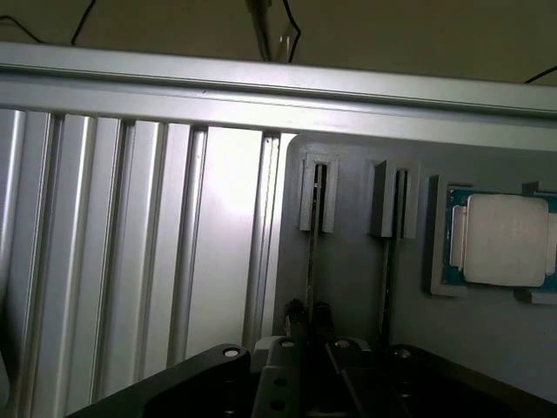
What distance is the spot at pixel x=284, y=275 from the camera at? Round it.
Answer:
Around 18 centimetres.
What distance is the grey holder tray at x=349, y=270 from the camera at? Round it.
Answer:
Around 17 centimetres.
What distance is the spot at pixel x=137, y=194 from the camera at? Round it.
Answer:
Around 18 centimetres.
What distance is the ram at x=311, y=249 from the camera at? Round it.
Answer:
Around 17 centimetres.
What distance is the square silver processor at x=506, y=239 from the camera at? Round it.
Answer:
Around 16 centimetres.
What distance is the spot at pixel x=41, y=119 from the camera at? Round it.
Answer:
Around 18 centimetres.
